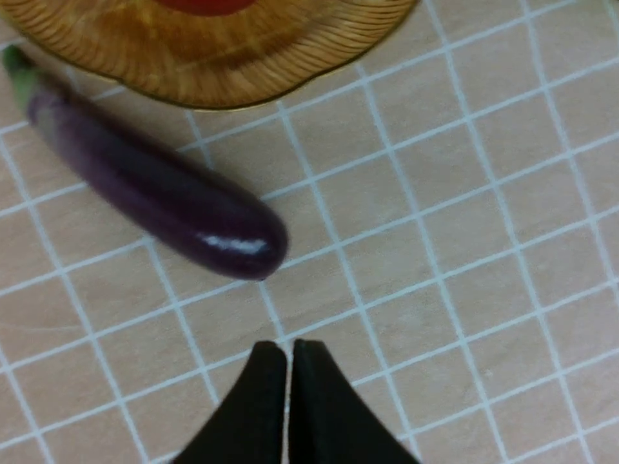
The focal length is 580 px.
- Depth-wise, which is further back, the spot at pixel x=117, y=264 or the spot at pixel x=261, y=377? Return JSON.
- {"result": "spot at pixel x=117, y=264"}
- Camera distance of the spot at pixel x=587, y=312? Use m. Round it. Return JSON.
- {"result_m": 0.35}
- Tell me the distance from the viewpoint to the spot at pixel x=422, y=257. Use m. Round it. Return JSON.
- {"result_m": 0.33}
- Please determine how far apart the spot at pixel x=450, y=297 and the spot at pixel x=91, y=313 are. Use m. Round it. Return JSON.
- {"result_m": 0.20}
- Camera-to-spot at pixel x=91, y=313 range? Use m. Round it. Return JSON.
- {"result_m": 0.30}
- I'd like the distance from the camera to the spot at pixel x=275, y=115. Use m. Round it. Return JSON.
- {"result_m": 0.31}
